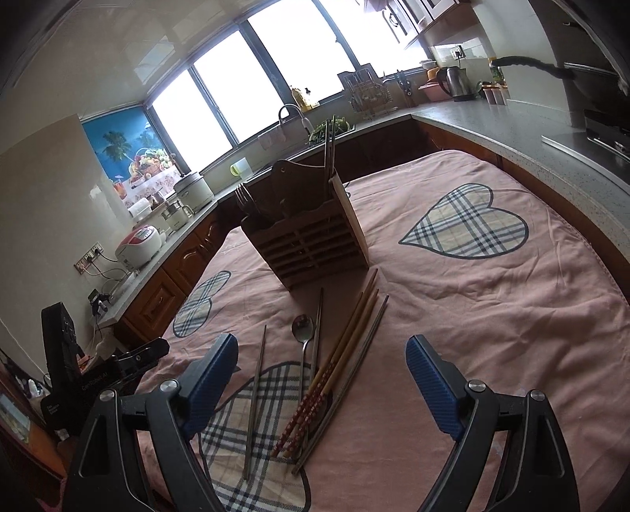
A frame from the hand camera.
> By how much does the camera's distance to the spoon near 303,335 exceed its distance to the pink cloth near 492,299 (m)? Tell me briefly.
By about 0.096 metres.
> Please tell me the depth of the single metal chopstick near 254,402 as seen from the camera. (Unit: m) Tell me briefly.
Estimated at 0.249 metres.
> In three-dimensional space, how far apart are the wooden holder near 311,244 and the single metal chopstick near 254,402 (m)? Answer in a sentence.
I'd say 0.221 metres.
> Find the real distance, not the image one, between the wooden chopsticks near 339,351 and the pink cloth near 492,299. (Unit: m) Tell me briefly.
Looks like 0.174 metres.
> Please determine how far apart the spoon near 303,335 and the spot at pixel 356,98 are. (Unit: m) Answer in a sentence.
It's about 1.668 metres.
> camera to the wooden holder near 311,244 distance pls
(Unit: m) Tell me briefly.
Estimated at 0.337 metres.
